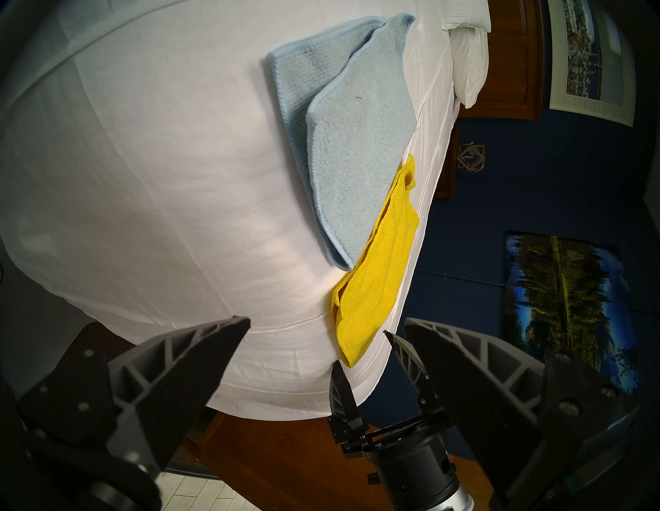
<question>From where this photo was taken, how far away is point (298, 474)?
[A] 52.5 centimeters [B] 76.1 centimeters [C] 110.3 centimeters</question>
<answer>[B]</answer>
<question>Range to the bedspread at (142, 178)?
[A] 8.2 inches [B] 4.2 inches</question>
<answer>[B]</answer>
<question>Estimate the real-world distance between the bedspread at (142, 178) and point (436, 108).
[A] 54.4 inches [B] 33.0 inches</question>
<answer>[B]</answer>
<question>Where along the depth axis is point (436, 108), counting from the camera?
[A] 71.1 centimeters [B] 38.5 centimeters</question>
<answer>[A]</answer>
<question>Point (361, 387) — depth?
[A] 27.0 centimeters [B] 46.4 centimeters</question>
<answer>[B]</answer>
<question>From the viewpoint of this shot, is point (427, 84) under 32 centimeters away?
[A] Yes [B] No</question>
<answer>[B]</answer>
